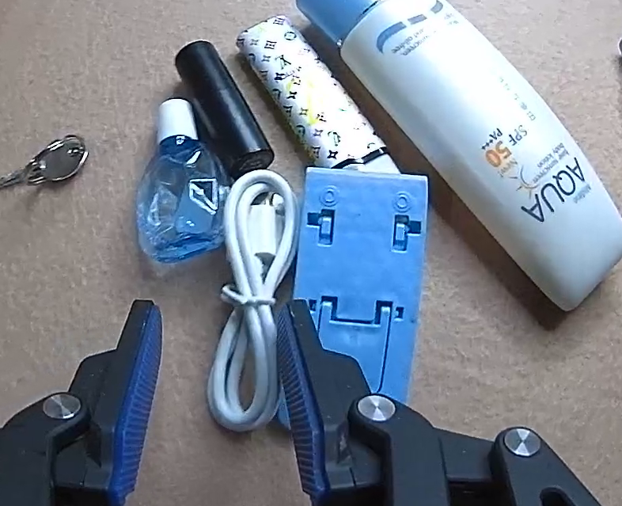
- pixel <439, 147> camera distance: 14.7 cm
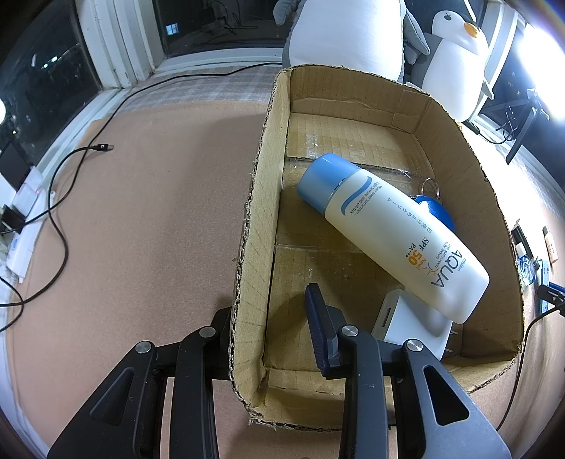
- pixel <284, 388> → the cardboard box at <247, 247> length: 8.0 cm
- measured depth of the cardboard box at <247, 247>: 8.5 cm
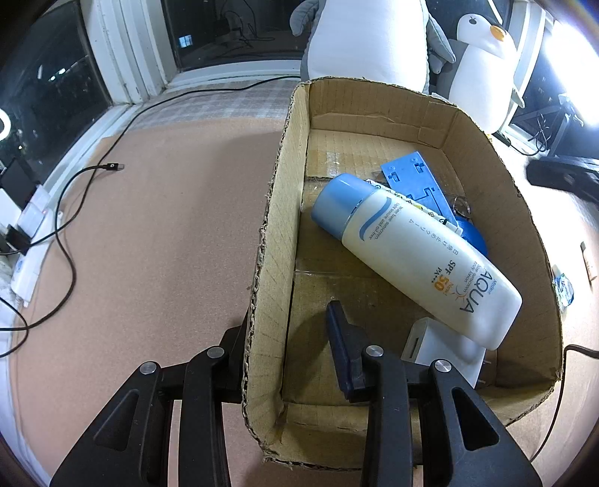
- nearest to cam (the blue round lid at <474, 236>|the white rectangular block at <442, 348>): the white rectangular block
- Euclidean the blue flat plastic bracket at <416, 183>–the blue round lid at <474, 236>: 6.3 cm
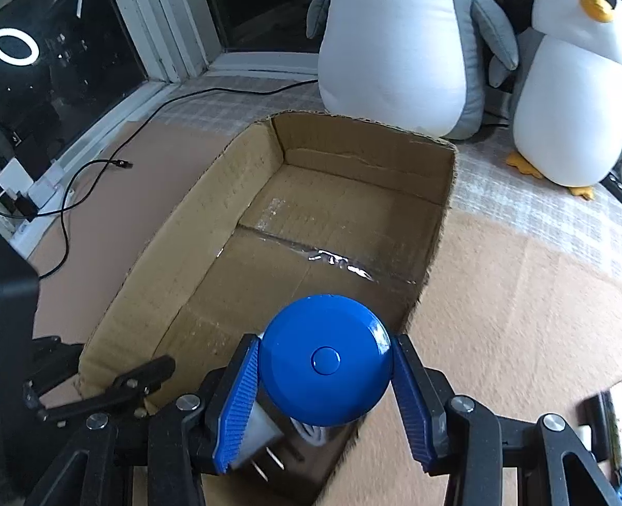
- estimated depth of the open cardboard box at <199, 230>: 23.6 cm
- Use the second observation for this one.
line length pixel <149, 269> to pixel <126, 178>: 11.4 cm
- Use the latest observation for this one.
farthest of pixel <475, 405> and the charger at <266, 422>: the charger at <266, 422>
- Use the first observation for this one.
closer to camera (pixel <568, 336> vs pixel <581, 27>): pixel <568, 336>
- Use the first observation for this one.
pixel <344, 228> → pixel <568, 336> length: 8.7 cm
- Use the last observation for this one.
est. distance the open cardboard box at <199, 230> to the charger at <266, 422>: 14.8 cm
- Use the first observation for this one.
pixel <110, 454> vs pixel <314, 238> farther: pixel <314, 238>
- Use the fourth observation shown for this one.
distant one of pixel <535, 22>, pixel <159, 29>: pixel <159, 29>
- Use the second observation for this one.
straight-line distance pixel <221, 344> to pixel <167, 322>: 7.8 cm
